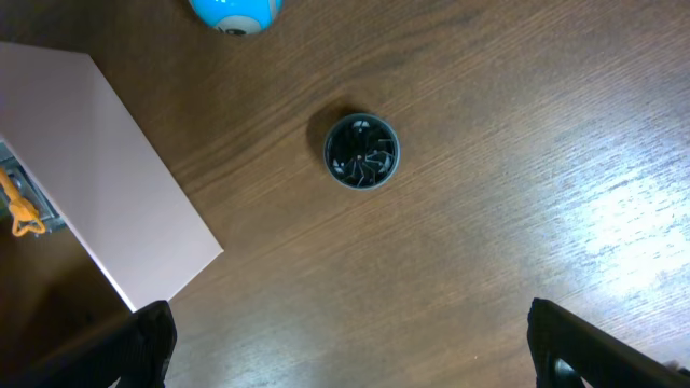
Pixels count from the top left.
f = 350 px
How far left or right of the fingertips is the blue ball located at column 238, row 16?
6.1 centimetres to the left

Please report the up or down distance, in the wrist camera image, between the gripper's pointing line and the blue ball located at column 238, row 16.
8.0 centimetres up

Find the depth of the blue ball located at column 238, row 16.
About 20.3 centimetres

